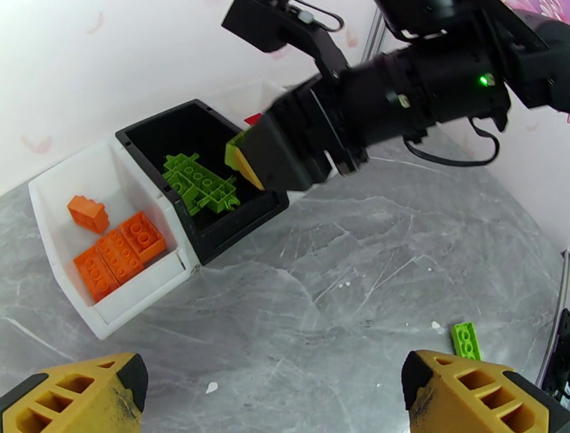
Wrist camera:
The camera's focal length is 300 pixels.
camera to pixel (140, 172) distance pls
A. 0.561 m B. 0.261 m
B. 0.261 m
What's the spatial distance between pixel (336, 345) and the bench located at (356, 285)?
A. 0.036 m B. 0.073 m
B. 0.073 m
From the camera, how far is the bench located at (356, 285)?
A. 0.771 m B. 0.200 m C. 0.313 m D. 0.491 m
C. 0.313 m
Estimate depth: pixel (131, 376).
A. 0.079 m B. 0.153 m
A. 0.079 m
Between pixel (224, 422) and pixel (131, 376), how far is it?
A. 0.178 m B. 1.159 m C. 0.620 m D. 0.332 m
A. 0.178 m
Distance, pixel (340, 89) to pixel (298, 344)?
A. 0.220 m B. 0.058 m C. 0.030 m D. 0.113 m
A. 0.220 m
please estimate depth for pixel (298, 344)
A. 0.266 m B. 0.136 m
A. 0.266 m
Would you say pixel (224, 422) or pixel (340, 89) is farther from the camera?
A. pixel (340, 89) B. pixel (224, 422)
B. pixel (224, 422)
